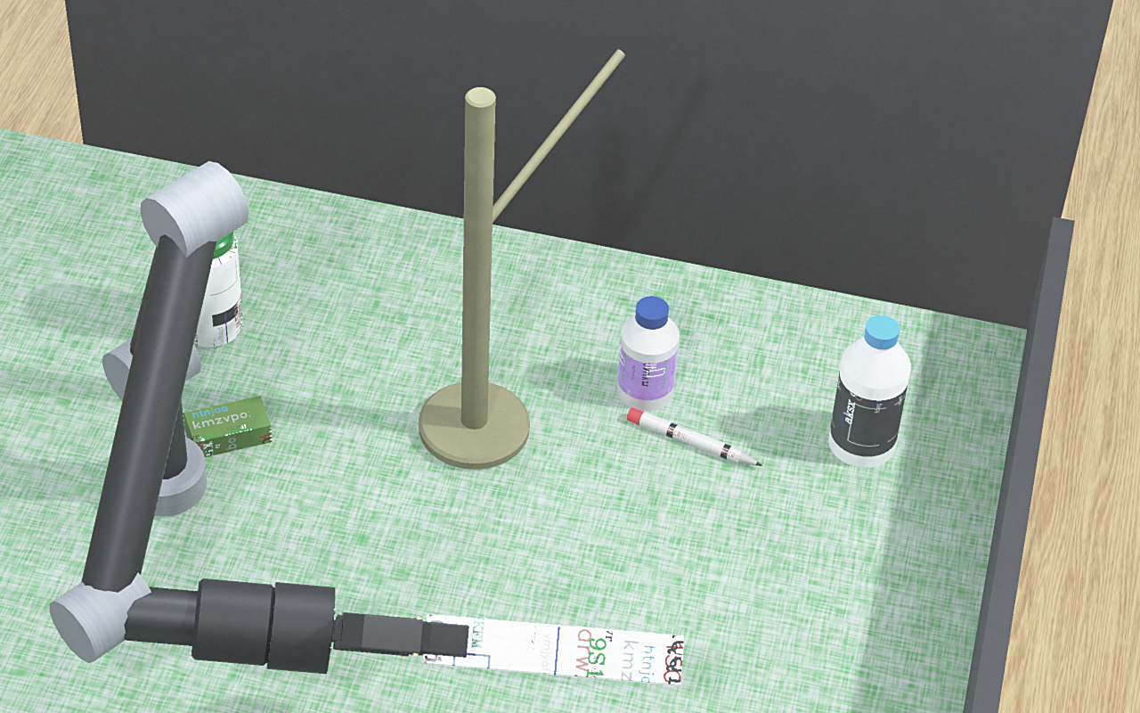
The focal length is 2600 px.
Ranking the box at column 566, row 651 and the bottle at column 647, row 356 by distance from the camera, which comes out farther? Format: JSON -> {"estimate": "bottle"}
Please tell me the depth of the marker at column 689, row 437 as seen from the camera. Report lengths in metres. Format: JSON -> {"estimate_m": 2.37}
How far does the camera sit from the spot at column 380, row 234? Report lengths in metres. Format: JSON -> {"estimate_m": 2.56}
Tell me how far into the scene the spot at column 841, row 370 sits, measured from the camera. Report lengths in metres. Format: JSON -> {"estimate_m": 2.32}
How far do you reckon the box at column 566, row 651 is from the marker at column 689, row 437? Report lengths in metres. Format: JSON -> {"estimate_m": 0.39}
